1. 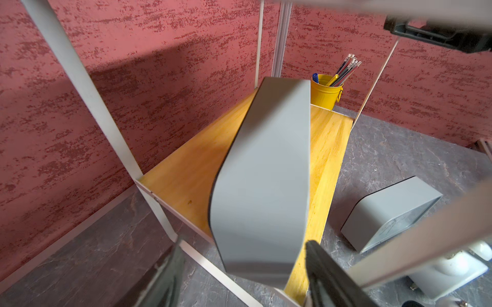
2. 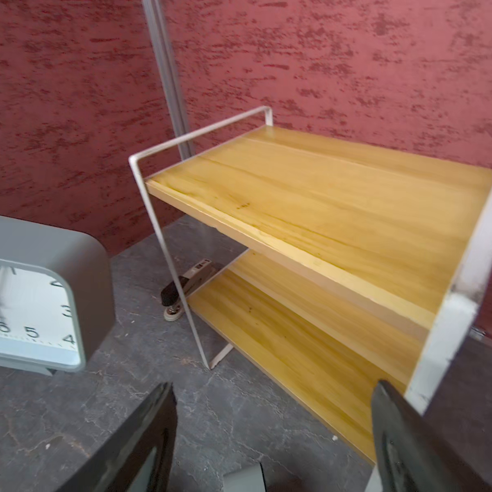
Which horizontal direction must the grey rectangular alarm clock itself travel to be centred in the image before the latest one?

left

